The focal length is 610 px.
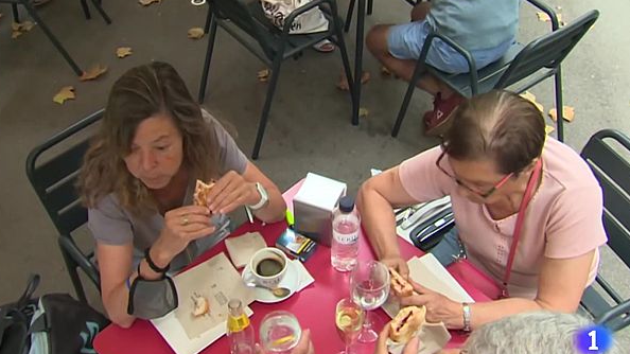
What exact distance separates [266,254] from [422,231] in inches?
24.4

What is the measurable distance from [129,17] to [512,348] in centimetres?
409

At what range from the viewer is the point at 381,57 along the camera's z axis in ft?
11.7

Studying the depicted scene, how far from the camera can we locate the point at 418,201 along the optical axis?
2.02 metres

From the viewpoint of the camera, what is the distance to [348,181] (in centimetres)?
339

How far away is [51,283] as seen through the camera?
9.74 feet

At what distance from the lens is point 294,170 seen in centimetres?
345

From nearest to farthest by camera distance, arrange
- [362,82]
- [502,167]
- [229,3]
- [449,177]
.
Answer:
[502,167]
[449,177]
[229,3]
[362,82]

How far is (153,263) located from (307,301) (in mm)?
447

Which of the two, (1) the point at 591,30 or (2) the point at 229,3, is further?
(1) the point at 591,30

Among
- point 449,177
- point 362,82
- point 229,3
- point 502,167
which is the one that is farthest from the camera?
point 362,82

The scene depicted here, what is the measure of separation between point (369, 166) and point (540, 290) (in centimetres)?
179

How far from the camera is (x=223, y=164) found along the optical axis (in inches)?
80.6

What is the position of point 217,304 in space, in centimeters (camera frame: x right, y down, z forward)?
(-27, 36, 169)

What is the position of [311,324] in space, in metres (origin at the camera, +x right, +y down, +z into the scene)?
(-0.01, 0.40, 1.65)

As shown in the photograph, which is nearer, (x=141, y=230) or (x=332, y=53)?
(x=141, y=230)

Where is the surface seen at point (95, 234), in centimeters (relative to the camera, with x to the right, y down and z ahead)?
(-66, 17, 181)

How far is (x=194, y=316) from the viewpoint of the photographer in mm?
1663

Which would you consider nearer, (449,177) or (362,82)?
(449,177)

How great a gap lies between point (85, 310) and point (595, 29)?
3809mm

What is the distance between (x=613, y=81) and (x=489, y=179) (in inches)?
109

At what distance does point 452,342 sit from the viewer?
1619mm

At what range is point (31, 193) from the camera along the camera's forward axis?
3398 millimetres
